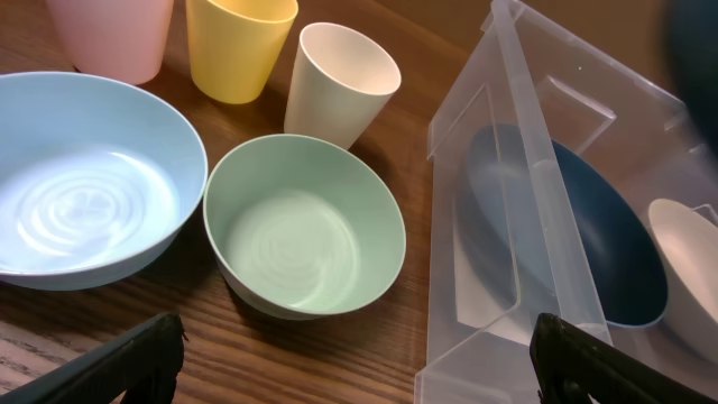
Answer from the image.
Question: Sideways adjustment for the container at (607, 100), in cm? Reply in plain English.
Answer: I need to move sideways to line up with the container at (607, 100), and the move is 24.9 cm right.

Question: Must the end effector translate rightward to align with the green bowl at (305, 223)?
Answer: no

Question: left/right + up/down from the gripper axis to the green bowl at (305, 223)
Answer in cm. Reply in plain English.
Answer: The sideways and vertical offset from the gripper's axis to the green bowl at (305, 223) is 3.8 cm left and 5.2 cm down.

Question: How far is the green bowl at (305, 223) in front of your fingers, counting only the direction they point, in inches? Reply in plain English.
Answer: The along-axis distance from the fingertips to the green bowl at (305, 223) works out to 5.9 in.

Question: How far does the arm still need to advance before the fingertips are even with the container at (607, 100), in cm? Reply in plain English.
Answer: The remaining forward travel before the fingers are even with the container at (607, 100) is 30.4 cm.

